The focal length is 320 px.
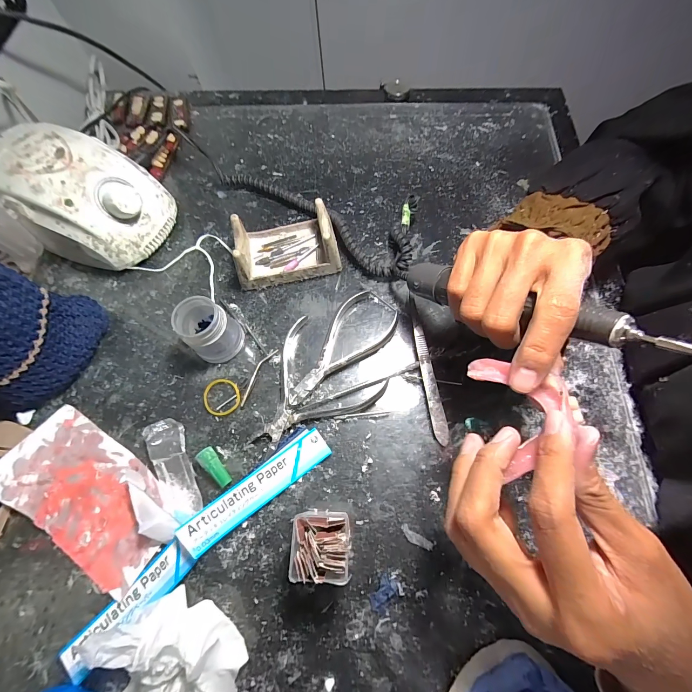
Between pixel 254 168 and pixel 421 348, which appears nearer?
pixel 421 348

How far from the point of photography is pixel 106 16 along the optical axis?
408 mm

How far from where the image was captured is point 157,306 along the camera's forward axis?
31.2 cm

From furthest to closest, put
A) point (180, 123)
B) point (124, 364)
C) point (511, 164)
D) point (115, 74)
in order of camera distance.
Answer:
point (115, 74), point (180, 123), point (511, 164), point (124, 364)

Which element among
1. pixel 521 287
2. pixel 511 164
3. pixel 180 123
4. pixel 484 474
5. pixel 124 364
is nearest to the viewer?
pixel 484 474

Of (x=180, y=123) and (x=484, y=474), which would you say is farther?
(x=180, y=123)

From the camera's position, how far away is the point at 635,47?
63.9 cm

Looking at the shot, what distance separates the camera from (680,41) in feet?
2.002

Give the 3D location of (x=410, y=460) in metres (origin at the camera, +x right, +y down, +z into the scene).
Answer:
(0.051, 0.091, 0.251)

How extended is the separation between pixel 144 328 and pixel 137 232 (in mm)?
94

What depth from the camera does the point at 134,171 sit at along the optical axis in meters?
0.303

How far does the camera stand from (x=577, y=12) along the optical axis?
2.019ft

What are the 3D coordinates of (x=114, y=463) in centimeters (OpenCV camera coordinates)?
(-18.7, 9.5, 25.6)

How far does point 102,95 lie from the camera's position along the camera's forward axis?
1.412 feet

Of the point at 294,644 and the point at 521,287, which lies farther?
the point at 294,644

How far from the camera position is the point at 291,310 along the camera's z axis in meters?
0.306

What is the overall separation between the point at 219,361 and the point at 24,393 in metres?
0.149

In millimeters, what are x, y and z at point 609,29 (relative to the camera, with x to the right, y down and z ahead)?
(519, -623, 623)

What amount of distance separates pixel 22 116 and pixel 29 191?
0.192 meters

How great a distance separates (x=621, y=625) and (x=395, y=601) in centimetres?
14.4

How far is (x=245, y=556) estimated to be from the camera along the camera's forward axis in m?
0.229

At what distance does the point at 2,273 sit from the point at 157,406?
0.140 metres

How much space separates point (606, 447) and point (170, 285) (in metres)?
0.413
